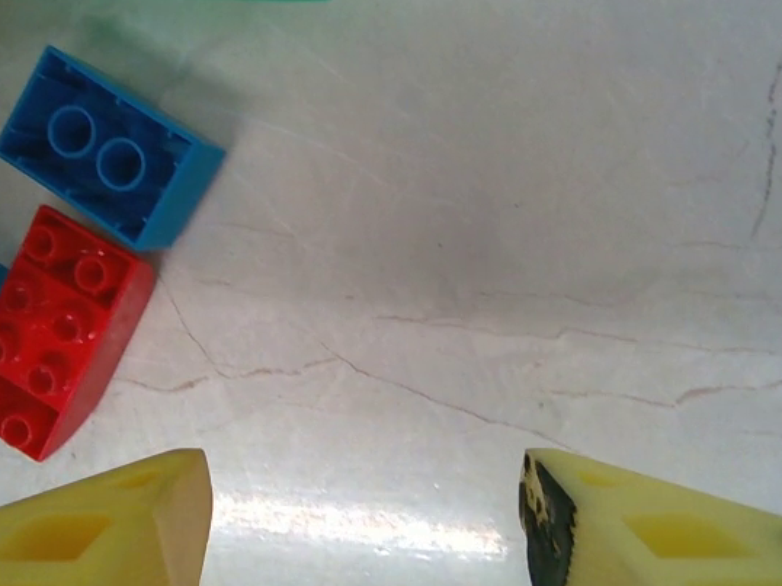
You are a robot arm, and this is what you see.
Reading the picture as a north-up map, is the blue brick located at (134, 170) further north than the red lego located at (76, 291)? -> yes
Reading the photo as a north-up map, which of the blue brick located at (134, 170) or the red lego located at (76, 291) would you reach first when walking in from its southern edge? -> the red lego
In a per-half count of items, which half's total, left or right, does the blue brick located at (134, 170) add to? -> left
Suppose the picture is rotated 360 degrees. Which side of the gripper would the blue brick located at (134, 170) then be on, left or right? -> left
